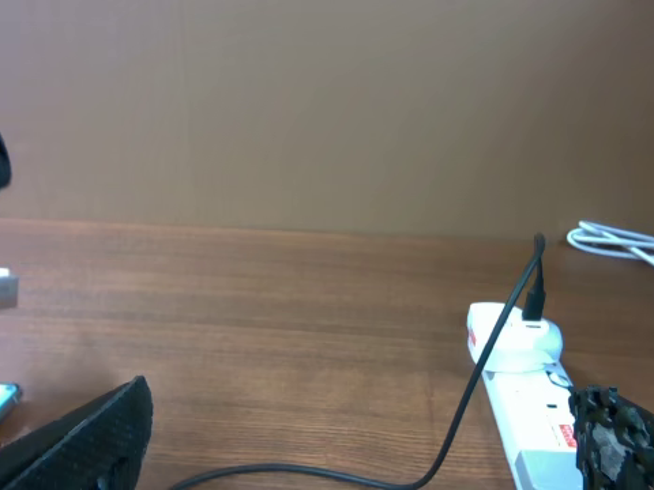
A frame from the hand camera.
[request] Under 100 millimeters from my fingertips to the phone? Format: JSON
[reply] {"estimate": false}
